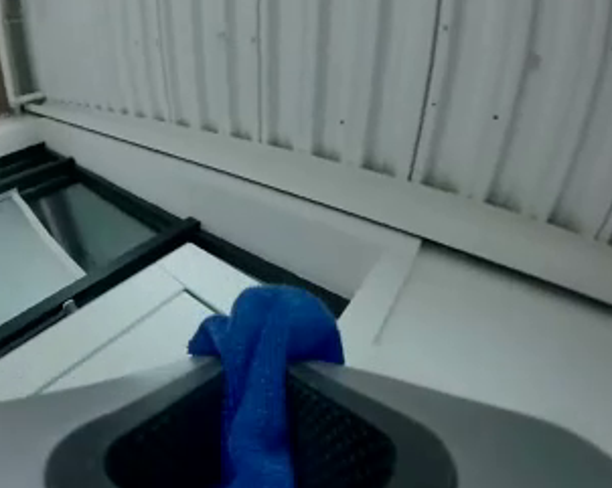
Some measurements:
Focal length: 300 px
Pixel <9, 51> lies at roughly 7.1 feet from the camera.
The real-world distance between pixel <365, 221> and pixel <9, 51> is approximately 14.5 feet.
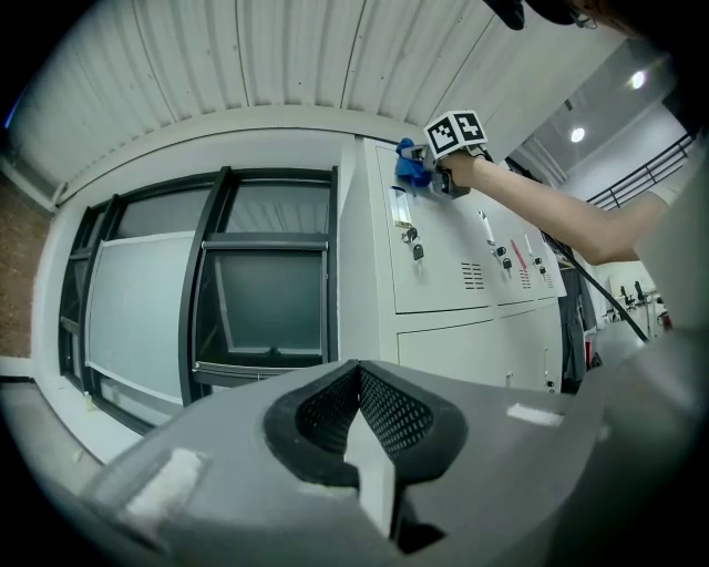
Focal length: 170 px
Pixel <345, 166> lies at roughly 3.0 feet from the camera.
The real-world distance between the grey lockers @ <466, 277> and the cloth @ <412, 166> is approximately 0.9 feet.
